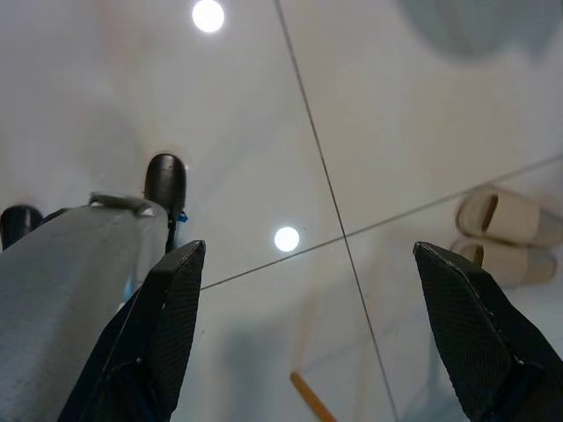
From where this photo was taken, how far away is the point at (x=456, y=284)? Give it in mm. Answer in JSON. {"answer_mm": 89}
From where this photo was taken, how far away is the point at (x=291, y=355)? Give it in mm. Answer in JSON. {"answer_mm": 804}
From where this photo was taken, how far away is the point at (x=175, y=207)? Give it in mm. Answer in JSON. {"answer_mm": 679}
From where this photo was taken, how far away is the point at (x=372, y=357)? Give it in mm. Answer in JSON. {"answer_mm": 848}
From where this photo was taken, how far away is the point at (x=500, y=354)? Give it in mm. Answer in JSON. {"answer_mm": 72}
